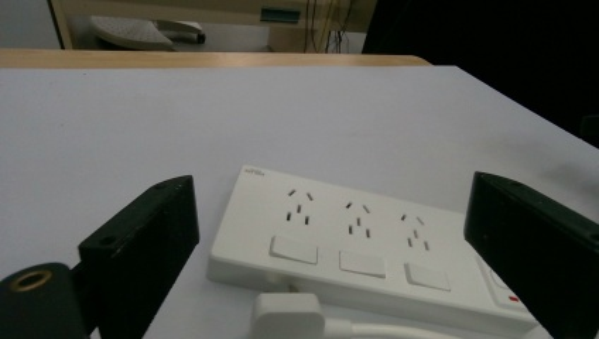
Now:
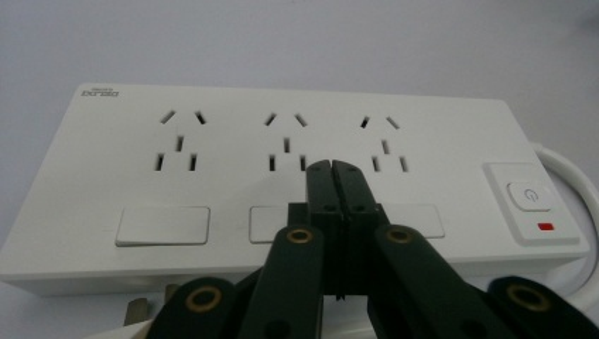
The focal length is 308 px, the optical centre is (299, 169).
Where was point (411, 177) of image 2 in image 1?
[431, 253]
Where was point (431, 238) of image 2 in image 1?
[442, 289]
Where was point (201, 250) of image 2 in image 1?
[314, 267]
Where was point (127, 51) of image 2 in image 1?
[253, 148]
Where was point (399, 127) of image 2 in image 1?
[424, 224]
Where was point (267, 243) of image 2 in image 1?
[349, 271]
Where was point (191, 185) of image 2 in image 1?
[307, 232]
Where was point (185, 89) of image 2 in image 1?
[300, 179]
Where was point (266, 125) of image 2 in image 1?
[346, 208]
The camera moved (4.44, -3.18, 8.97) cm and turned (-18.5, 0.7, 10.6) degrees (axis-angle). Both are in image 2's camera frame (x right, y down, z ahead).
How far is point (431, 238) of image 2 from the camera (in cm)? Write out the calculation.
Same point in image 1: (442, 289)
Lens distortion: small
Corrected for the turn = (442, 289) rotated by (18.5, -0.7, -10.6) degrees = (439, 159)
Parallax in y = 159 - 238 = -79 px
Pixels from centre = 159 - 169 = -10 px
Depth = (focal length * move down - pixels from centre * move ahead) / parallax = (308 * (-3.18) - (-10) * 8.97) / (-79) = (-979.44 - (-89.7)) / (-79) = -889.74 / (-79) = 11.3 cm
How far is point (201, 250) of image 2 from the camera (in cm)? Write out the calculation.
Same point in image 1: (314, 267)
Lens distortion: small
Corrected for the turn = (314, 267) rotated by (18.5, -0.7, -10.6) degrees = (318, 161)
Parallax in x = 318 - 201 = 117 px
Pixels from centre = 318 - 299 = 19 px
Depth = (focal length * move right - pixels from centre * move ahead) / parallax = (308 * 4.44 - 19 * 8.97) / 117 = (1367.52 - 170.43) / 117 = 1197.09 / 117 = 10.2 cm
